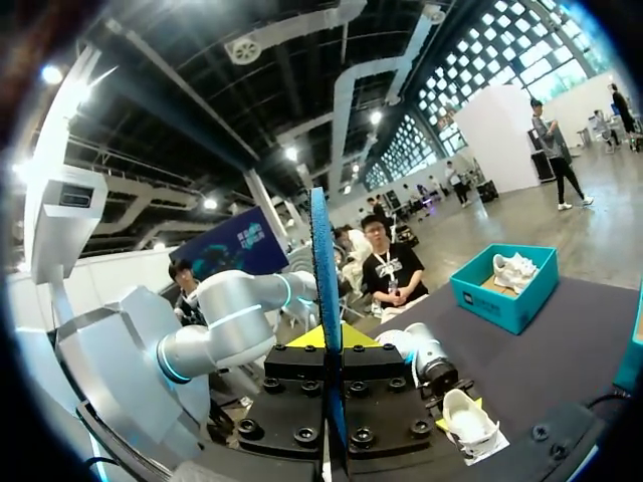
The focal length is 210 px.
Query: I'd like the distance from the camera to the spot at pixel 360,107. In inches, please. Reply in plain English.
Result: The estimated depth of the spot at pixel 360,107 from the camera is 230.8 in.
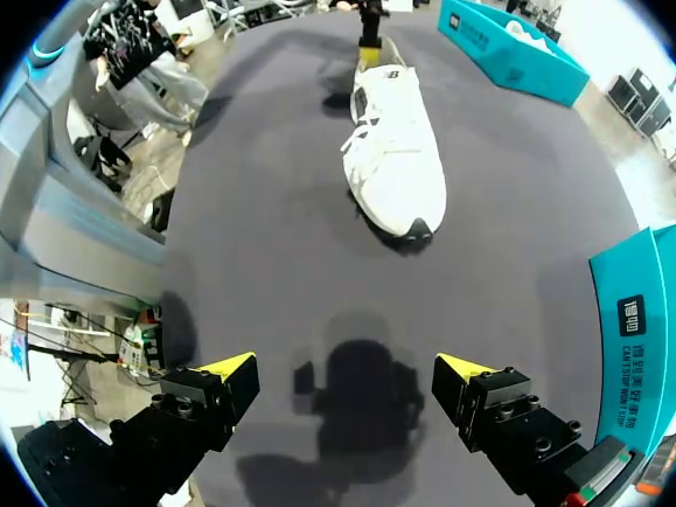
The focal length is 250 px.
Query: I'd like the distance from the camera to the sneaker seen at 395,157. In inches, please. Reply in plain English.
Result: The estimated depth of the sneaker seen at 395,157 from the camera is 8.9 in.
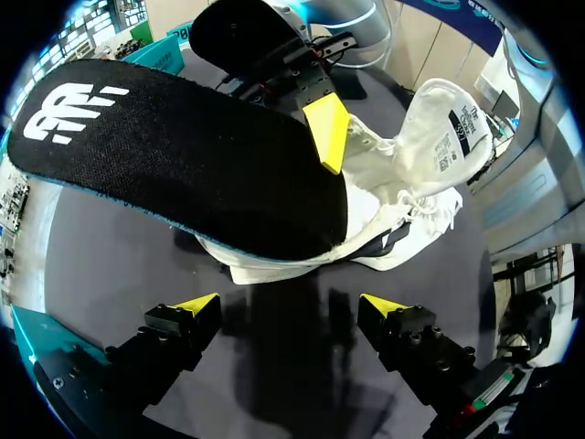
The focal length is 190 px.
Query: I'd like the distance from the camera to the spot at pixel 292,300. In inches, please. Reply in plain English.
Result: The estimated depth of the spot at pixel 292,300 from the camera is 7.2 in.
